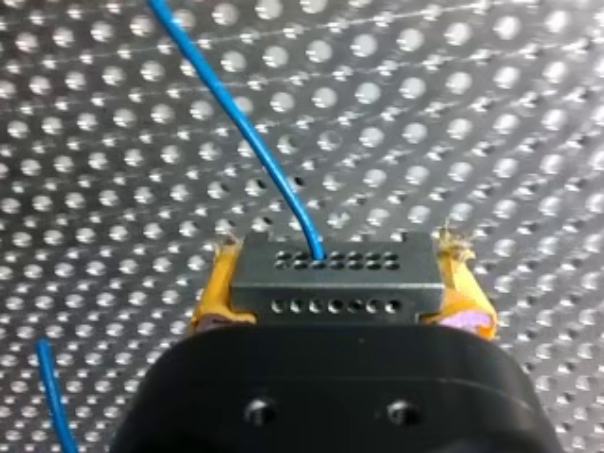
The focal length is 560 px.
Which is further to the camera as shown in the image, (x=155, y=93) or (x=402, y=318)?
(x=155, y=93)

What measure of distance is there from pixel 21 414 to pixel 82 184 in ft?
0.593

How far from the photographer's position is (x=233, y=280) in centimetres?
11.8

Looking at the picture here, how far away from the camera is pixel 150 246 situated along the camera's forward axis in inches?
12.33

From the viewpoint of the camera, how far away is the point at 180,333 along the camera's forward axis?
332 millimetres

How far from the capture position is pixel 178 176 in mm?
293

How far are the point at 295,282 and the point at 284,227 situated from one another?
177mm

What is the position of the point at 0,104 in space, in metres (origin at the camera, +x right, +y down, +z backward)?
(-0.153, -0.062, -0.299)

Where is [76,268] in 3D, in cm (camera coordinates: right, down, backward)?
(-12.7, 2.4, -32.9)

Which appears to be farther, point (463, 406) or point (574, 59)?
point (574, 59)

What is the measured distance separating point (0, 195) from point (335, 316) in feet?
0.880

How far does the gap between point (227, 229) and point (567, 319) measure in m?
0.180

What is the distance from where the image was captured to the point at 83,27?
273 millimetres

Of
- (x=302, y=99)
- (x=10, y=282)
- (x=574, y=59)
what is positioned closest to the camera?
(x=574, y=59)

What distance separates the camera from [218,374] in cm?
7.7

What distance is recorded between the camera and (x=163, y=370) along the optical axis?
80 millimetres

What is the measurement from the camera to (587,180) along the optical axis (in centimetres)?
25.0

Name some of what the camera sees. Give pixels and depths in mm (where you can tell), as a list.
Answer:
- blue cable (227, 104)
- dark grey connector (333, 274): 116 mm
